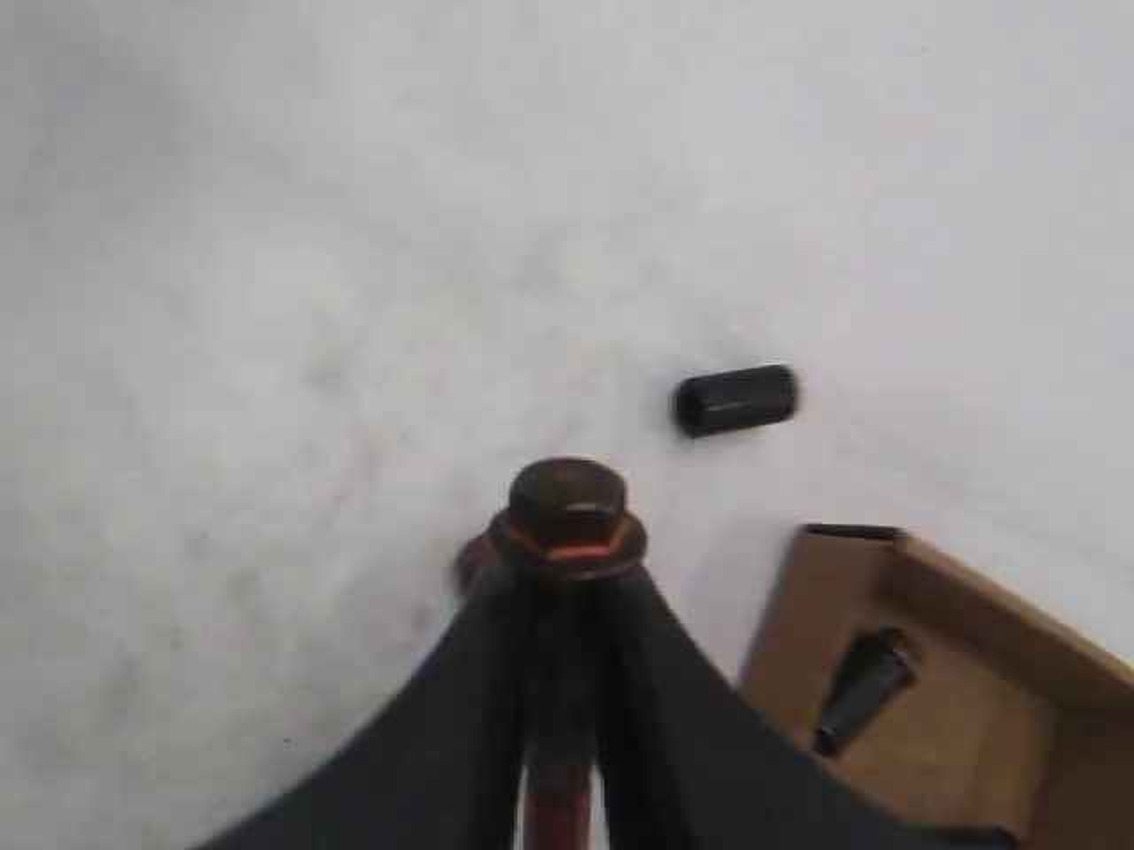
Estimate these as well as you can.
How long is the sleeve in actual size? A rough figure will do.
I'd put the sleeve at 4 cm.
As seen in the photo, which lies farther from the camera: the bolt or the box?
The farther one is the box.
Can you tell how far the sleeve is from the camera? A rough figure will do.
The camera is 24 cm from the sleeve.
